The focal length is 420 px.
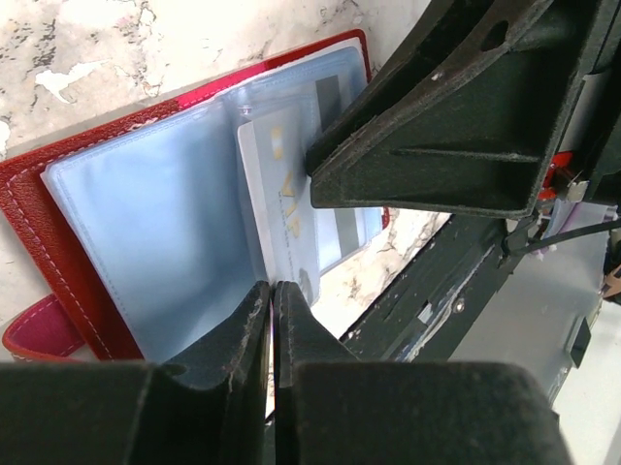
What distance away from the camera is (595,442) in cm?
210.5

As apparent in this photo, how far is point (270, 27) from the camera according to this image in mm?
160

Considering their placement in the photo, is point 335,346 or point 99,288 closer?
point 335,346

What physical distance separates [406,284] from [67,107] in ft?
0.74

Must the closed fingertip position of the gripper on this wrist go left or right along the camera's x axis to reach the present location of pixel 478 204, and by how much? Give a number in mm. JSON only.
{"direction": "right", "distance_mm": 74}

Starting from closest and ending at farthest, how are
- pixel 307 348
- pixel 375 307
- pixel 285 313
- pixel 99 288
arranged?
pixel 307 348 < pixel 285 313 < pixel 99 288 < pixel 375 307

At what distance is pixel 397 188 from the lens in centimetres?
16.1

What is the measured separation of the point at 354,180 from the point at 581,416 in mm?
2675

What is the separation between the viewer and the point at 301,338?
0.299 feet

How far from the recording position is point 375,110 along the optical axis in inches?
6.51

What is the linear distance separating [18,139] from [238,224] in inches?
2.94

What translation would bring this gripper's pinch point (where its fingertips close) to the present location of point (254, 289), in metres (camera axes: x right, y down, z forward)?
(-0.005, -0.003, -0.017)

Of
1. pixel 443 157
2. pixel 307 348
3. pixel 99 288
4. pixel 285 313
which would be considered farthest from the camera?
pixel 443 157

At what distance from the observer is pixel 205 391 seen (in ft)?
0.14

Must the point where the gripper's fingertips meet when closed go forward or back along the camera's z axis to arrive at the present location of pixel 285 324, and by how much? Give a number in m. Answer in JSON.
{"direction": "back", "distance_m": 0.048}

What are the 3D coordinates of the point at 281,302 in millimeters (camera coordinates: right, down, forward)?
(-8, 20, 118)

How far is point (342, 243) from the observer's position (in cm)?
20.5

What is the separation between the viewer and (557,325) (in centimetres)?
62.2

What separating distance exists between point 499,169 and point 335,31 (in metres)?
0.09

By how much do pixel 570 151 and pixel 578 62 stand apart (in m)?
0.04

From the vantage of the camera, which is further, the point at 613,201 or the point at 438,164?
the point at 613,201

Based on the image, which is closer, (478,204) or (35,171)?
(35,171)

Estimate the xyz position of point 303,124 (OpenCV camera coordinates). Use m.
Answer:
(-0.003, -0.044, 0.171)

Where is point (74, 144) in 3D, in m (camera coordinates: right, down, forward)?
(-0.068, -0.025, 0.118)

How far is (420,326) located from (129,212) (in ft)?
0.79

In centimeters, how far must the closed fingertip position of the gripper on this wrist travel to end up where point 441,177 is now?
7.5

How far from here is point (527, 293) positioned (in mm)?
479
